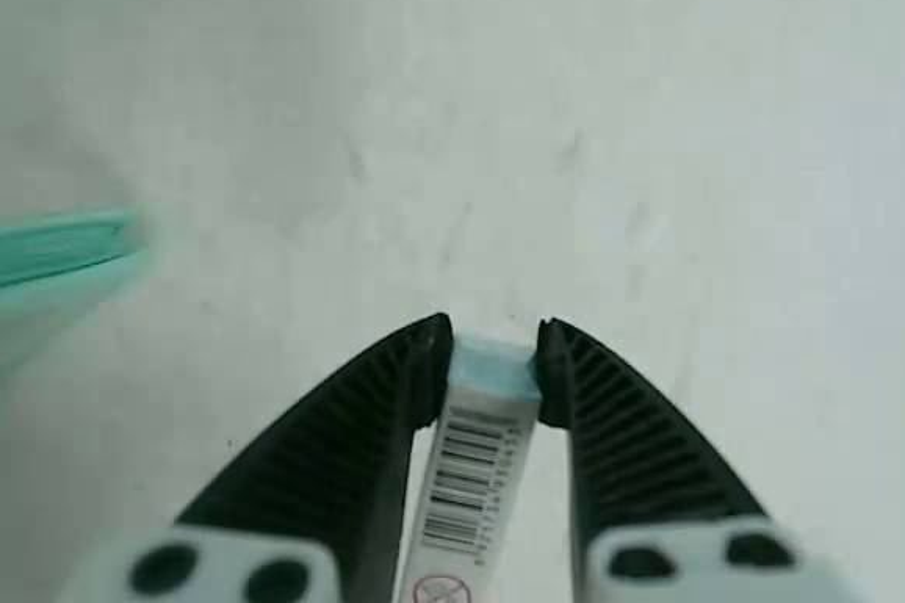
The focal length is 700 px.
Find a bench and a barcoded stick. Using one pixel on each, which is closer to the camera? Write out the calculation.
Bench: at (656, 57), depth ~ 24.6 cm
Barcoded stick: at (472, 453), depth ~ 12.9 cm
Depths: 12.9 < 24.6
Closer: barcoded stick
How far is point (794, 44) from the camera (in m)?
0.25
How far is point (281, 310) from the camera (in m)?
0.26
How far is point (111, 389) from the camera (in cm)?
26.0
